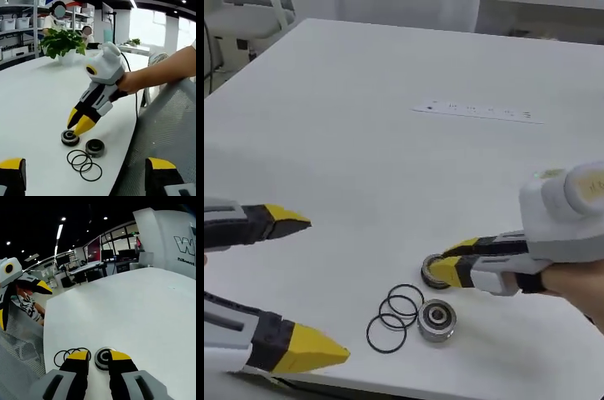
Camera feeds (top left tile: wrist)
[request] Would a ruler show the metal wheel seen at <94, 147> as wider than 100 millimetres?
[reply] no
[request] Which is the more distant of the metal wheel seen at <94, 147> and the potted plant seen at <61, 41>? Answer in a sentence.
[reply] Looking at the metal wheel seen at <94, 147> and the potted plant seen at <61, 41>, the one further back is the potted plant.
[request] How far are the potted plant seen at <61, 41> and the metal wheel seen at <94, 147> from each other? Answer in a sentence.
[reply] Between the potted plant seen at <61, 41> and the metal wheel seen at <94, 147>, the distance is 806 millimetres.
